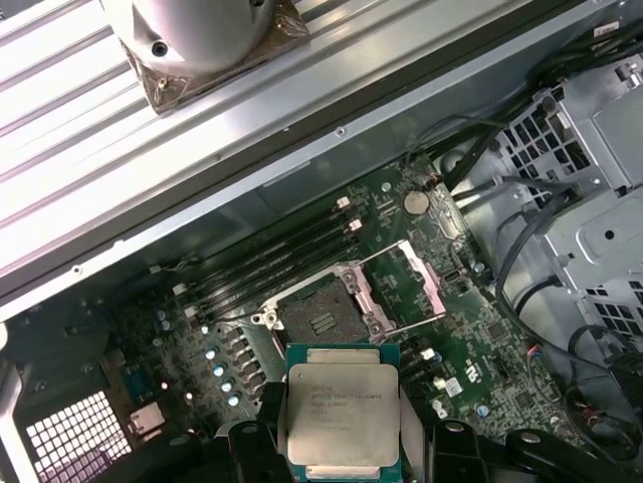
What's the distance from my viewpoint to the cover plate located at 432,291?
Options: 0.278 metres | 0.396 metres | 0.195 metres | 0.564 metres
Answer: 0.278 metres
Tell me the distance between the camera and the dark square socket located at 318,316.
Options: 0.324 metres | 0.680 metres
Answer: 0.324 metres
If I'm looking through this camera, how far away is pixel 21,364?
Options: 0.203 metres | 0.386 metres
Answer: 0.203 metres
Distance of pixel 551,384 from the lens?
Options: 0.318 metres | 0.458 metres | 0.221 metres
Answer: 0.318 metres
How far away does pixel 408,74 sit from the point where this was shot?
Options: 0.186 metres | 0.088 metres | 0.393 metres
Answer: 0.186 metres
